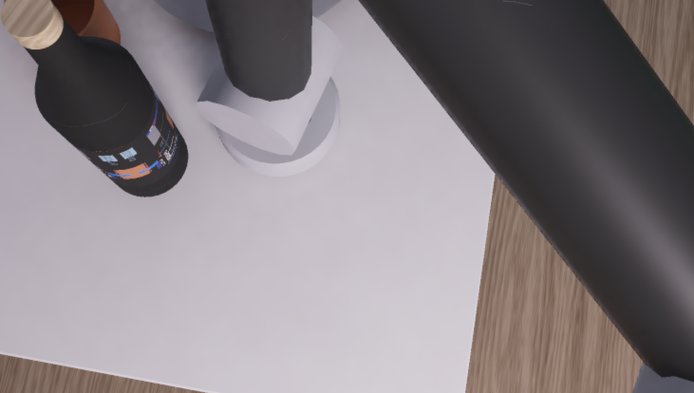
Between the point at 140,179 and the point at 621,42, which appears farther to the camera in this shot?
the point at 140,179

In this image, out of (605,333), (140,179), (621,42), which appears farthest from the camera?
(605,333)

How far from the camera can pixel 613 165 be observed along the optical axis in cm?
26.8

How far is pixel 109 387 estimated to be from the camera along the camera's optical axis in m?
1.481

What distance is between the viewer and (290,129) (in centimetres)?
61.5

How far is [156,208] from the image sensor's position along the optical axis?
727 mm

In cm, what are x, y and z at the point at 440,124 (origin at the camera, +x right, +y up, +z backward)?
(9.0, 6.8, -75.0)

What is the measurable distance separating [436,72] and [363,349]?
461 millimetres

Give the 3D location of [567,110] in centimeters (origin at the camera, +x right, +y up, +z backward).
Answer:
(7.4, 2.9, -26.4)

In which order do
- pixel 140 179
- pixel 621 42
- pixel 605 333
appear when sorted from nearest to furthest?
pixel 621 42
pixel 140 179
pixel 605 333

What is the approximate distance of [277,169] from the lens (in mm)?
707

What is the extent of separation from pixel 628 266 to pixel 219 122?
43.5cm

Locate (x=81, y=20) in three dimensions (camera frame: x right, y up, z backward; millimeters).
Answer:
(-260, 172, -764)

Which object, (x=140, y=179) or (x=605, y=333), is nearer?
(x=140, y=179)

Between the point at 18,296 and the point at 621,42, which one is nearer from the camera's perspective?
the point at 621,42

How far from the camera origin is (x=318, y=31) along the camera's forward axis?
0.620m

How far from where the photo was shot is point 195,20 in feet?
2.468

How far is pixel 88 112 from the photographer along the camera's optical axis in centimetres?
53.0

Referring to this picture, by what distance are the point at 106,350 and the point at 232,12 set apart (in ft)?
1.222

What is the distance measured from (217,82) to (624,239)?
401mm

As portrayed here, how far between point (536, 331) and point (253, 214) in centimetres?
94.2

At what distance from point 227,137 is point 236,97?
0.113m

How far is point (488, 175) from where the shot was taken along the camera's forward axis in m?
0.739
